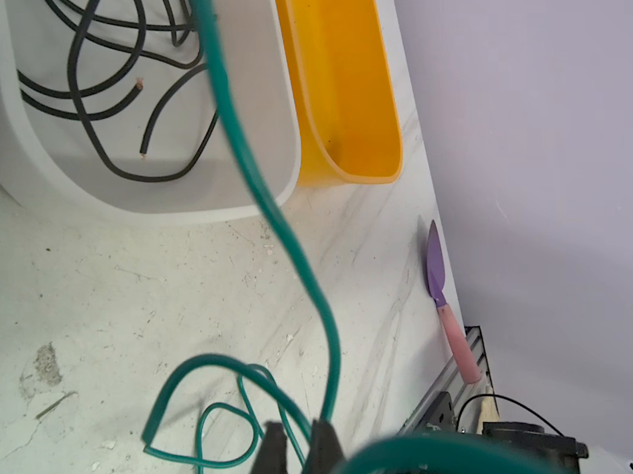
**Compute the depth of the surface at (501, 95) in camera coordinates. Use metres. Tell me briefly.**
The camera sees the surface at (501, 95) at a depth of 0.658 meters.

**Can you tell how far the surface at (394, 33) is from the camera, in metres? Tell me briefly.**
Measured from the camera, the surface at (394, 33) is 0.630 meters away.

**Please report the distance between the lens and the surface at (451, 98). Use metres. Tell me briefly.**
From where the picture was taken, the surface at (451, 98) is about 0.702 meters away.

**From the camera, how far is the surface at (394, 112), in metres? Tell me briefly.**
The surface at (394, 112) has a depth from the camera of 0.401 meters.

